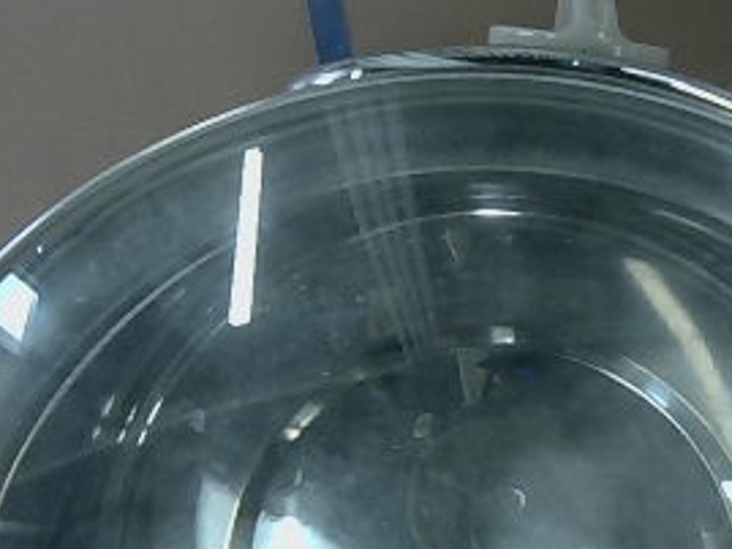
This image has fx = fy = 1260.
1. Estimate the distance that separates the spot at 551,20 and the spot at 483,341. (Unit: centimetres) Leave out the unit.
10.1
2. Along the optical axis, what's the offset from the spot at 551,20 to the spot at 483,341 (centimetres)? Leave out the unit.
-4.6
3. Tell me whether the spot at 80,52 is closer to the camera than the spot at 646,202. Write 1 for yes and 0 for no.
0
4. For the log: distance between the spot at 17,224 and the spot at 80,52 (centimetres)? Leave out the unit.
5.2
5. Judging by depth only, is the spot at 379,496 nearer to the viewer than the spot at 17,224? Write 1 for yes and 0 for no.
1
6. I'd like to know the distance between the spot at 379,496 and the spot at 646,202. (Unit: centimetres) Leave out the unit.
11.7
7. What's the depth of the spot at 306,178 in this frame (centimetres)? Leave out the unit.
23.3
